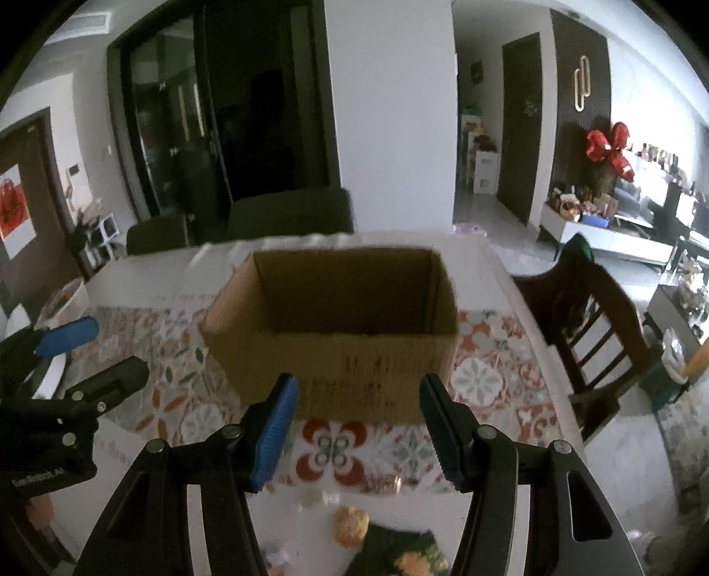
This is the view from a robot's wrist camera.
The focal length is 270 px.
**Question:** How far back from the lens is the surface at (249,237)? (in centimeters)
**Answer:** 72.4 cm

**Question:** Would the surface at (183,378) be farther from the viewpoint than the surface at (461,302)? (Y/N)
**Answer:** N

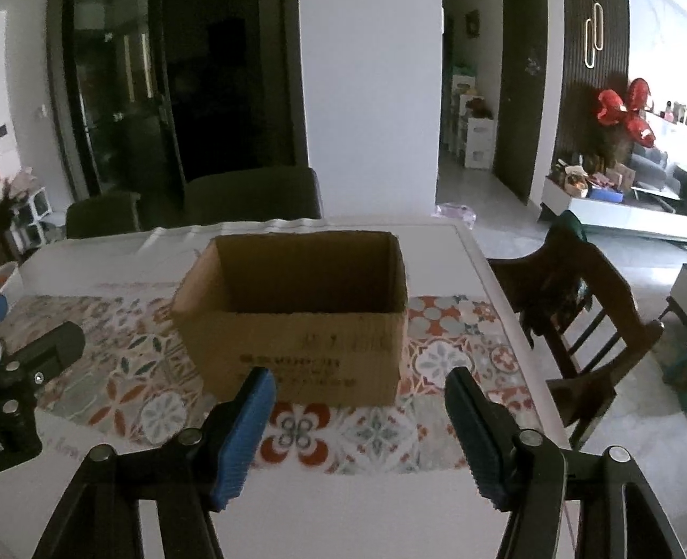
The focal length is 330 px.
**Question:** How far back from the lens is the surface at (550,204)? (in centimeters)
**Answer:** 205.1 cm

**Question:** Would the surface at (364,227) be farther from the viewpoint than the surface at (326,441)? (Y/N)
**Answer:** Y

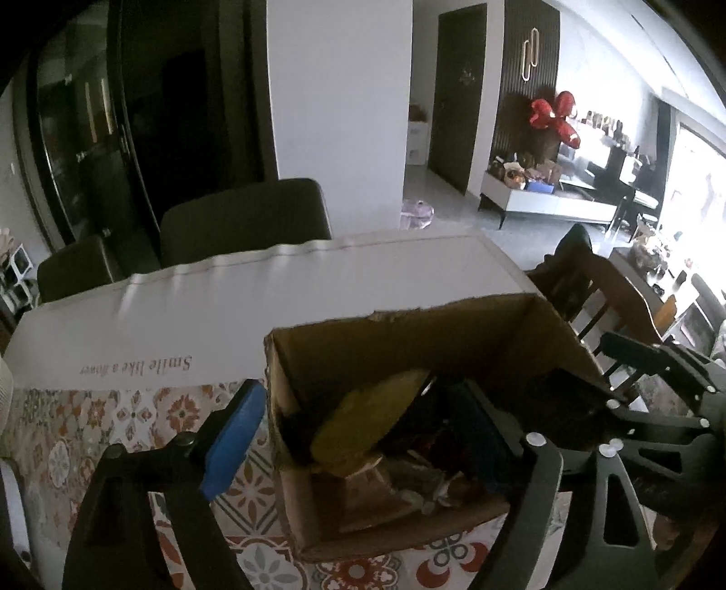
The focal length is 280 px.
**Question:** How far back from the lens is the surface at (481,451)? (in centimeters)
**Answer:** 8.0 cm

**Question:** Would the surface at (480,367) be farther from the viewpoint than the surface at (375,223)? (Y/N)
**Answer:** N

